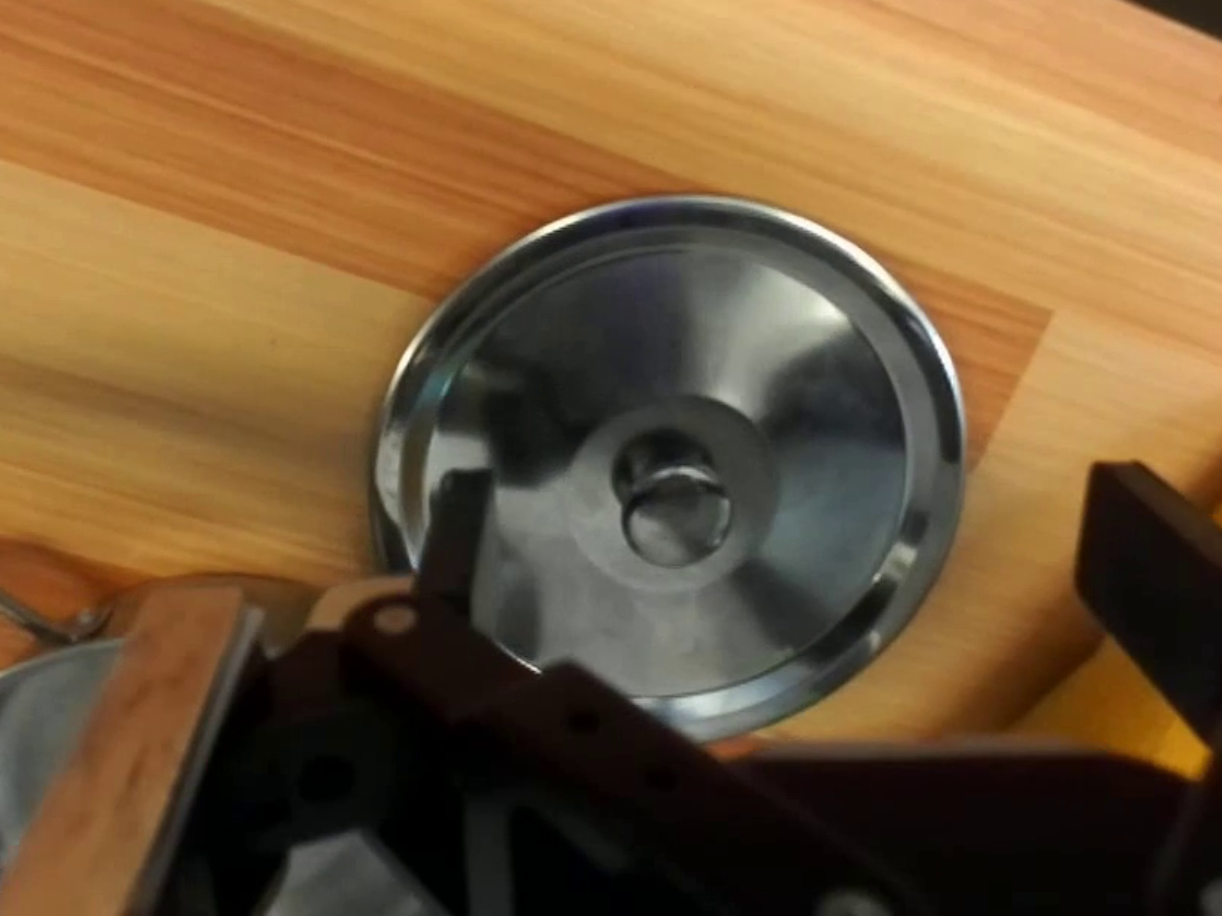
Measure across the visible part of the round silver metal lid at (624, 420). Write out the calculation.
Physical span ≈ 9.8 cm
Edges: (421, 326), (942, 567)
Apparent span = √((942 - 421)² + (567 - 326)²) = 574 px
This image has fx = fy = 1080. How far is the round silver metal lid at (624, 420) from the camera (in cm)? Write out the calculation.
Distance = focal length × physical span / apparent span = 1080 × 9.8 / 574 = 18.4 cm
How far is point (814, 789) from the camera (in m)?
0.087
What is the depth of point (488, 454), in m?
0.176
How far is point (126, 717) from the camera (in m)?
0.097
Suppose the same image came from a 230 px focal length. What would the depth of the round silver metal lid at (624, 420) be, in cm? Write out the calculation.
Distance = focal length × physical span / apparent span = 230 × 9.8 / 574 = 3.9 cm
